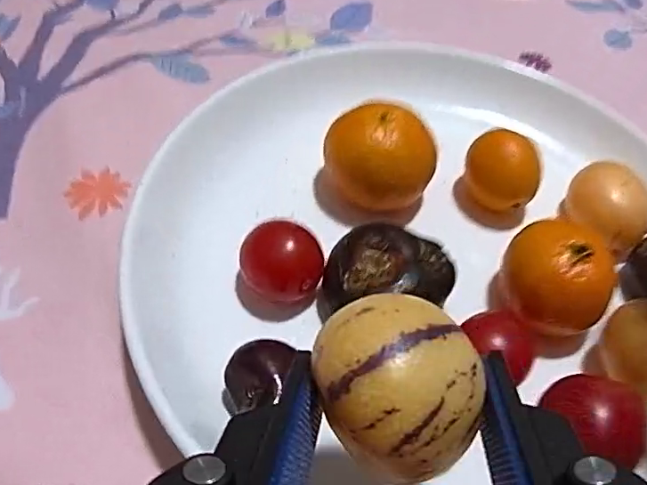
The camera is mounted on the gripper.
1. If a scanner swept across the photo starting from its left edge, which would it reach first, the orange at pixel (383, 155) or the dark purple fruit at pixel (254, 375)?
the dark purple fruit
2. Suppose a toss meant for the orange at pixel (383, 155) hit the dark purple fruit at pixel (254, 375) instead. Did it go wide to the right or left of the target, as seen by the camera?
left
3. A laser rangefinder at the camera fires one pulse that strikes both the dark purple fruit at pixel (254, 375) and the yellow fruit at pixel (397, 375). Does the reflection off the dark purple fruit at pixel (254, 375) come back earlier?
no
